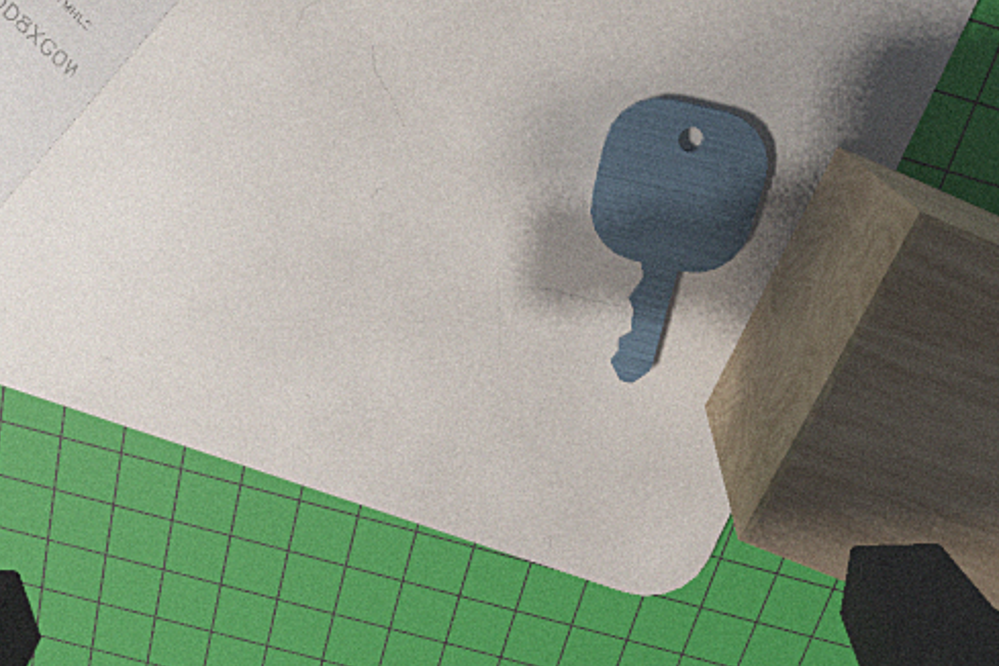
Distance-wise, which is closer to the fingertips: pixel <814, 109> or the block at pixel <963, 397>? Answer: the block at pixel <963, 397>
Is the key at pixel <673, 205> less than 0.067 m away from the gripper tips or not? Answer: no
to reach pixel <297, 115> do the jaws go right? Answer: no
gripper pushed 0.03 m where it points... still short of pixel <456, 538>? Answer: yes
